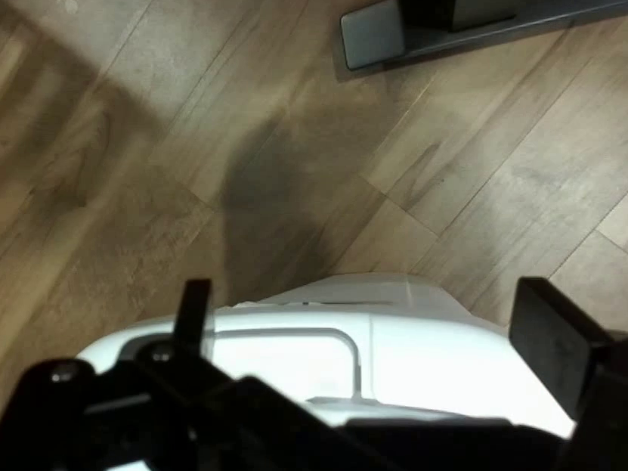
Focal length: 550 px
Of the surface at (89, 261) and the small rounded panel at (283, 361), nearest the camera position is the small rounded panel at (283, 361).
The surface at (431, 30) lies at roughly 75.5 centimeters from the camera.
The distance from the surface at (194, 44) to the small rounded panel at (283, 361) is 74.6 centimeters.
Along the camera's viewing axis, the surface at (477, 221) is 83.1 centimeters out.
